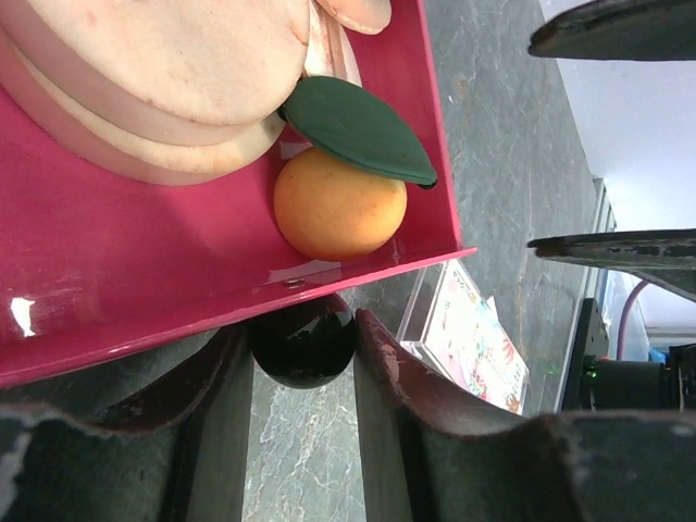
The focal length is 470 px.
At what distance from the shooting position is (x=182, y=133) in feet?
0.357

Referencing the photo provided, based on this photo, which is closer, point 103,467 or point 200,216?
point 103,467

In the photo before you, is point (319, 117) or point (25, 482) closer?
point (25, 482)

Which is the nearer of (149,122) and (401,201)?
(149,122)

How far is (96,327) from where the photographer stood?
0.363 ft

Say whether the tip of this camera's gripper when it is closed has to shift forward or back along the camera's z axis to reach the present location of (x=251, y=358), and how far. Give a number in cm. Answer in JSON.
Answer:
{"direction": "back", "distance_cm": 2.2}

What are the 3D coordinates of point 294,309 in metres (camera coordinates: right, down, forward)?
(-0.015, 0.013, 0.128)

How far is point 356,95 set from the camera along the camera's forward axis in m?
0.145

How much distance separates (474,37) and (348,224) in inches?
10.81

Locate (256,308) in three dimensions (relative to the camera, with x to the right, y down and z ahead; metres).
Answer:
(-0.022, 0.011, 0.112)

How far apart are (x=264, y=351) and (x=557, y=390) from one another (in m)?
0.366

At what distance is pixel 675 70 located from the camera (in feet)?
1.697

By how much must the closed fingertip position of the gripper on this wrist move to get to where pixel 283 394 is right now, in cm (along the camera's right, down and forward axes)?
(-1.1, 3.1, 2.6)

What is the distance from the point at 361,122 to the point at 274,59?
0.030m

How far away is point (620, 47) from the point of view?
0.121m

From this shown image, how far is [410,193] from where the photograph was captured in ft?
0.641

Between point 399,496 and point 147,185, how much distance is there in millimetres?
101

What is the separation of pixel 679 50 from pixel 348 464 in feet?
0.587

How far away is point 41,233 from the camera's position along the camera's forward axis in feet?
0.346

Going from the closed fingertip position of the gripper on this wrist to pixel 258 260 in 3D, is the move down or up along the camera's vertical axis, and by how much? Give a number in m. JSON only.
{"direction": "up", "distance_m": 0.019}

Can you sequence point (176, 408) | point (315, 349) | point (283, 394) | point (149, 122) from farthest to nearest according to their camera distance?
point (283, 394) → point (315, 349) → point (149, 122) → point (176, 408)

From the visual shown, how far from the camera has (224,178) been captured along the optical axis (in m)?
0.145

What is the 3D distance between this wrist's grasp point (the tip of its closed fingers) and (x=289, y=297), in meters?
0.028

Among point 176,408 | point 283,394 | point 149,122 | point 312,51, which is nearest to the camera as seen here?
point 176,408

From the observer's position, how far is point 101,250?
4.56 inches

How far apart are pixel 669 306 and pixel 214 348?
2.616ft

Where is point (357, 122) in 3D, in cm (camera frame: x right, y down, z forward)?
(0.2, -4.1, 13.8)
